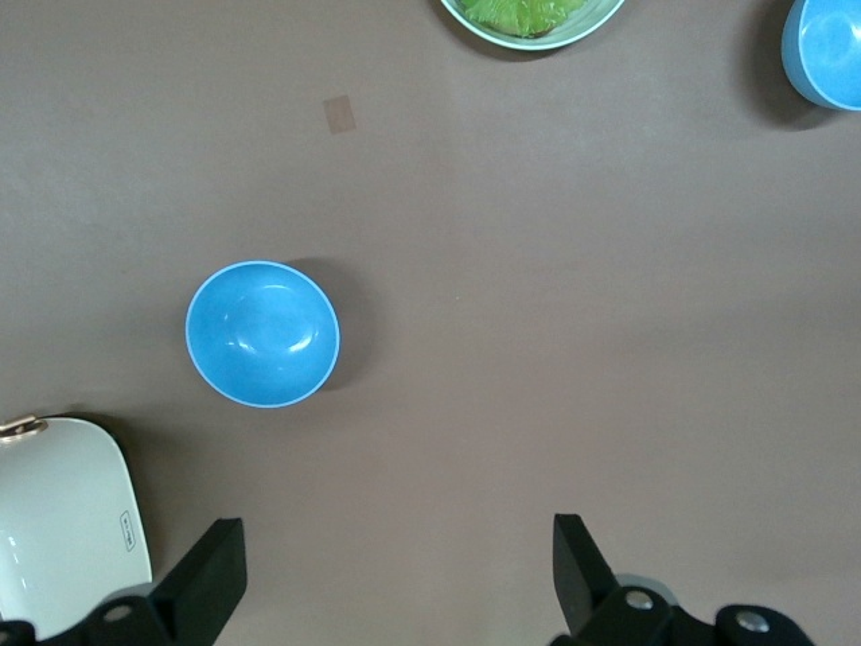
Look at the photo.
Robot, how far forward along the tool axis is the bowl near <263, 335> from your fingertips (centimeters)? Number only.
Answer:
34.1
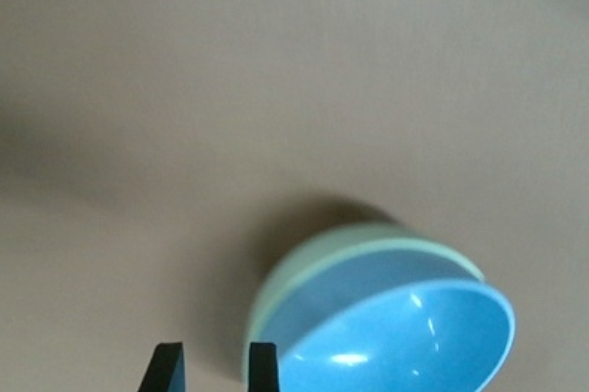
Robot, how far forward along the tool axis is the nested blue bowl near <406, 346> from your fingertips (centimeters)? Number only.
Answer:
16.7
